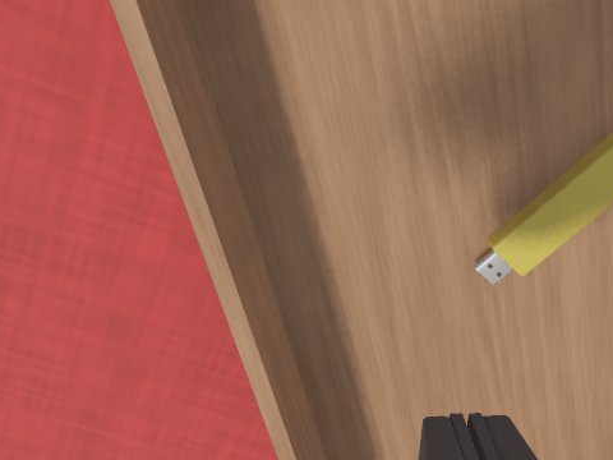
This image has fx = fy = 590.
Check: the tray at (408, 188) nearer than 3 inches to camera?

no

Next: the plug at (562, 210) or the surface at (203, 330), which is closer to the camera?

the plug at (562, 210)

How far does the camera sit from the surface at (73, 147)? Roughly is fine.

~6 inches

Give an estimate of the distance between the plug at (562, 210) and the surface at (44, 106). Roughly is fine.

~5 inches

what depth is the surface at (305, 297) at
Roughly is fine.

~6 inches

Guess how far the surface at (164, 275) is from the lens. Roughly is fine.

~6 inches

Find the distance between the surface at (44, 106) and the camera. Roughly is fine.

~5 inches

